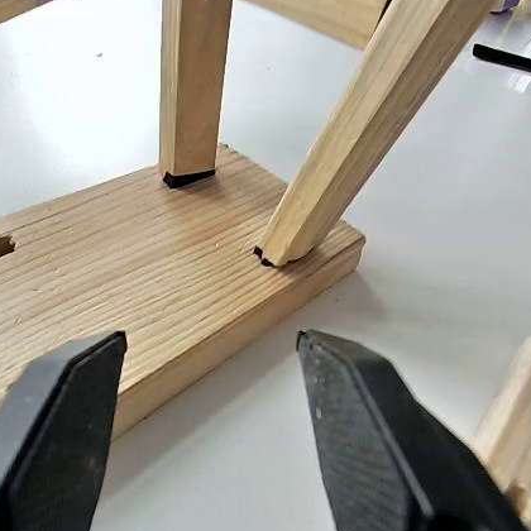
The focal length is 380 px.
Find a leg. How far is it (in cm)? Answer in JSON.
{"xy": [194, 15], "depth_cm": 18.8}
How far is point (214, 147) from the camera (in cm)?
23.7
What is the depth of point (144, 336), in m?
0.17
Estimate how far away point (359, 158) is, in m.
0.16
